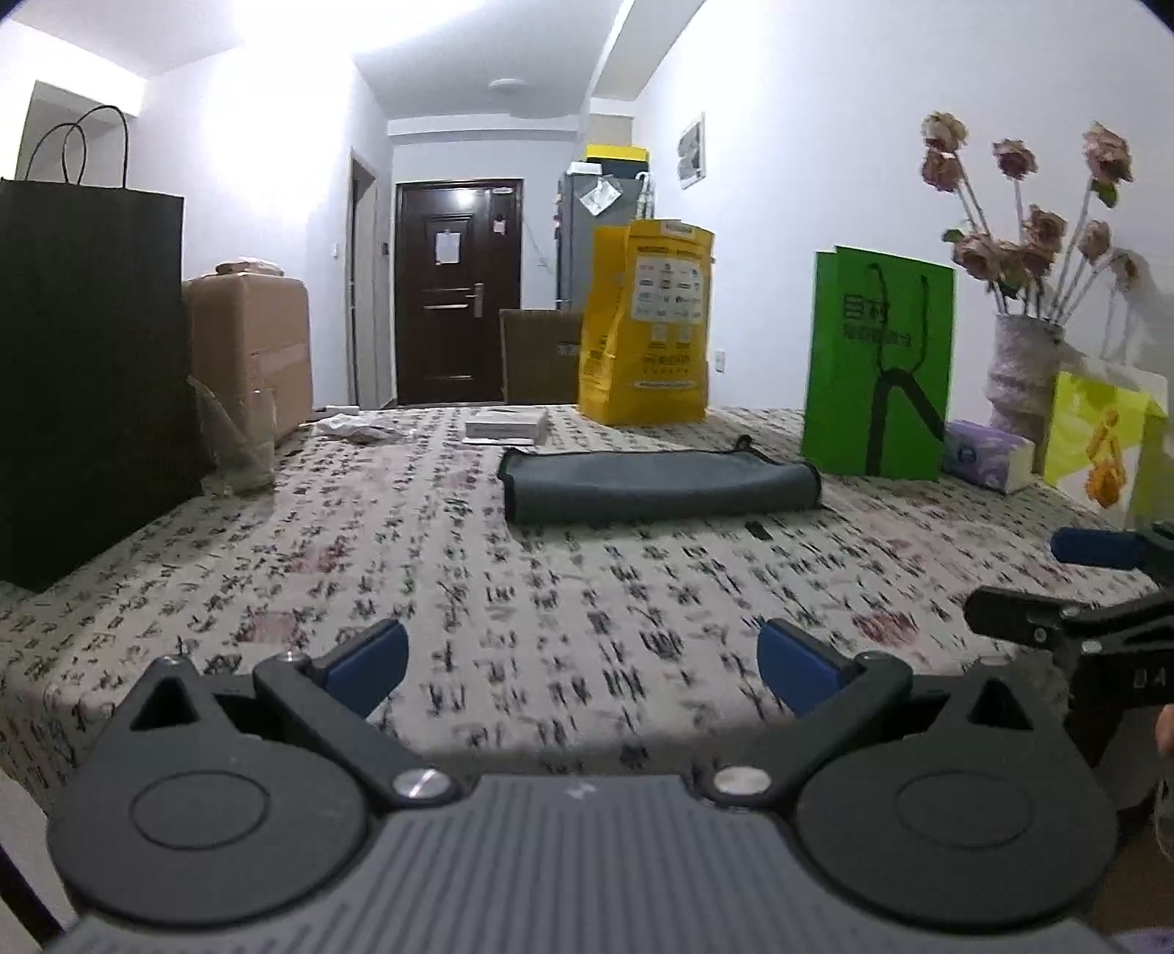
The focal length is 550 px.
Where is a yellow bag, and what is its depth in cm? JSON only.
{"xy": [646, 323], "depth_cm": 75.3}
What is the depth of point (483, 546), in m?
0.402
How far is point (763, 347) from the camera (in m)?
1.832
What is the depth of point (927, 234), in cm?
93.6
